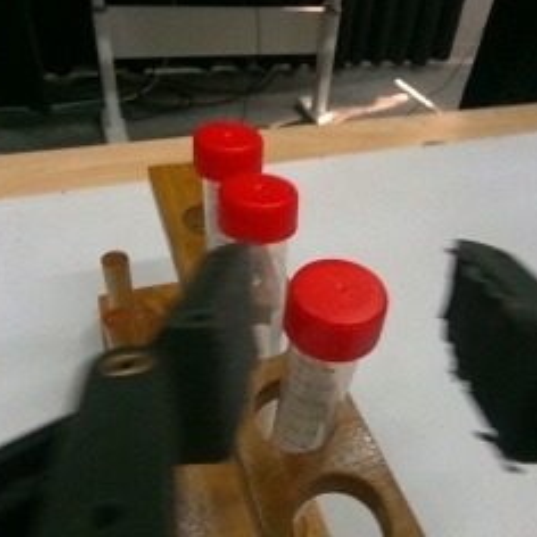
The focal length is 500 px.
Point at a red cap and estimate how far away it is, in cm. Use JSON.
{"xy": [335, 312], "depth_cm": 9.4}
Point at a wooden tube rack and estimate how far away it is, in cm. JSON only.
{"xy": [262, 504], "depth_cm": 11.2}
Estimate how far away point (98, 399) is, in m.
0.060
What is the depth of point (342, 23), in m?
2.177
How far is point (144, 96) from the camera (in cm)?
188.1
